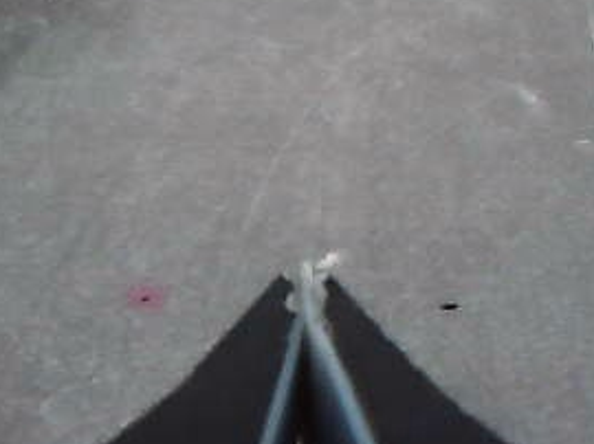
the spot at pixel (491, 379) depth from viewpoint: 275mm
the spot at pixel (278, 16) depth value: 428mm
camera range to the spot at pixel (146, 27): 419mm
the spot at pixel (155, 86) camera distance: 383mm
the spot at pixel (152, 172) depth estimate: 342mm
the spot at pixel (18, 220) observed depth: 322mm
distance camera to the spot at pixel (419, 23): 425mm
